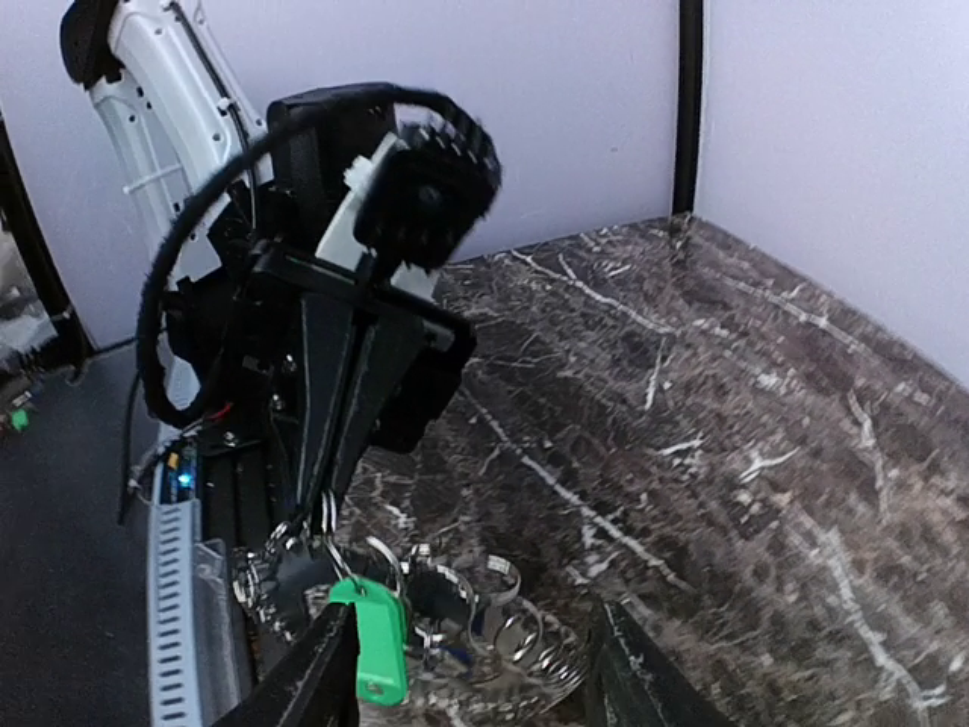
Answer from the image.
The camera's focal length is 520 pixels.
how far forward must the claw go to be level with the green key @ column 382, row 620
Report lengths in millimeters. Digits only.
29
Would lining up on the green key @ column 382, row 620 mean heading right? Yes or no?
no
